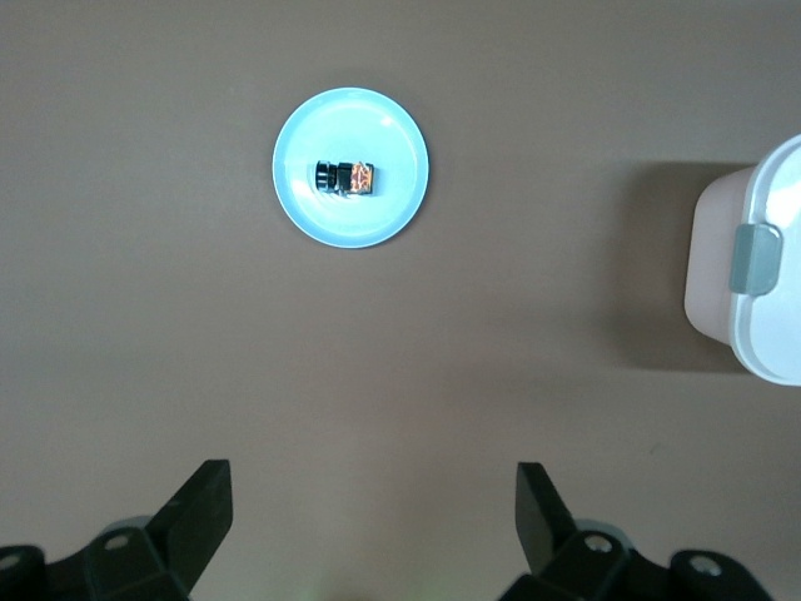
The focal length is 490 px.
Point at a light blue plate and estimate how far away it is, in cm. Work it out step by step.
Position in the image: (346, 124)
Opposite edges: (351, 88), (351, 247)
Size in the image = 247 - 88 = 159 px
True size: about 18.5 cm
Distance = focal length * true size / size in the image = 490 * 18.5 / 159 = 57.0 cm
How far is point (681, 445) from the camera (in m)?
0.631
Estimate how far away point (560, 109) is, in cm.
57.5
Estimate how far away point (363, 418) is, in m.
0.635
